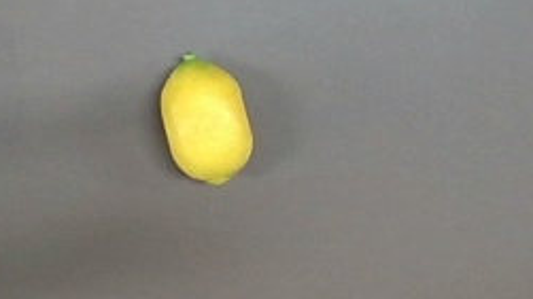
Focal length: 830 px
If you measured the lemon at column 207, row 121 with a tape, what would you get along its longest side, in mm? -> 92
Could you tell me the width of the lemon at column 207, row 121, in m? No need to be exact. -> 0.06
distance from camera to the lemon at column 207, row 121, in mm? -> 553
